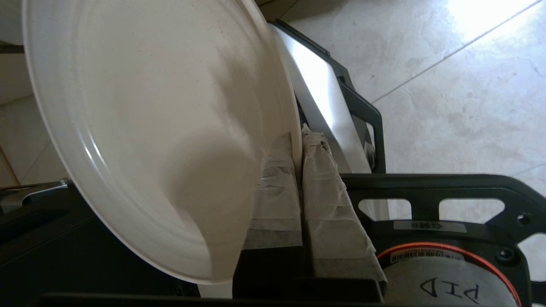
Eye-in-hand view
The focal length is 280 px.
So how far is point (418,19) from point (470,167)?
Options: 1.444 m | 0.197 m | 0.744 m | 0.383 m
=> 0.383 m
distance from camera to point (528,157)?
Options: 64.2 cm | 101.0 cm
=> 64.2 cm
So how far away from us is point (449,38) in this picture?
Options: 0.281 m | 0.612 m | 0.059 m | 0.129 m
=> 0.612 m
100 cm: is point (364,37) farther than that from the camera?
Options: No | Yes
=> No
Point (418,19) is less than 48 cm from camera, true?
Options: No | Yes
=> No
